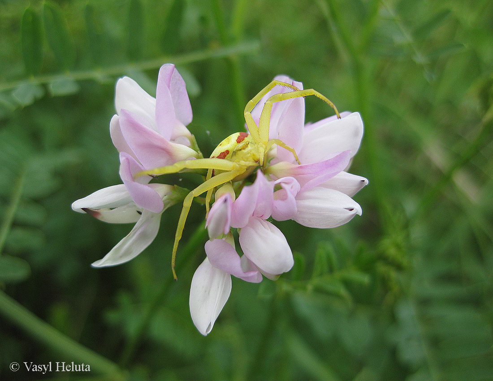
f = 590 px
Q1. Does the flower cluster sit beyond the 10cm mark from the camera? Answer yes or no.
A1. No.

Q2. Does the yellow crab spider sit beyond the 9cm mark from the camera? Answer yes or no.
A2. No.

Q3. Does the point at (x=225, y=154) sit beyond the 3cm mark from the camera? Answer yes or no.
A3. Yes.

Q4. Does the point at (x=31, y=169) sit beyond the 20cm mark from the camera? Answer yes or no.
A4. No.

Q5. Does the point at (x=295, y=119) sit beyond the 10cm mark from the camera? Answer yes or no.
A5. No.

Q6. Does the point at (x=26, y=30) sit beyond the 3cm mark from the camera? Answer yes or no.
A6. Yes.

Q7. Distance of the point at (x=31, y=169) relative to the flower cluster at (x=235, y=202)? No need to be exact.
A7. 4cm.

